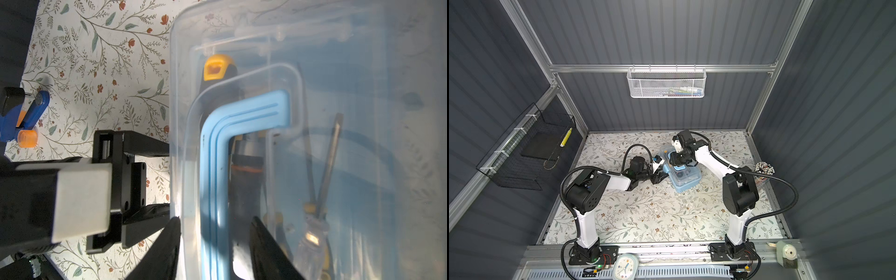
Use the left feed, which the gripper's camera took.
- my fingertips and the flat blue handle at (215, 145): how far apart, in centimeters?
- Distance is 4.5 cm.
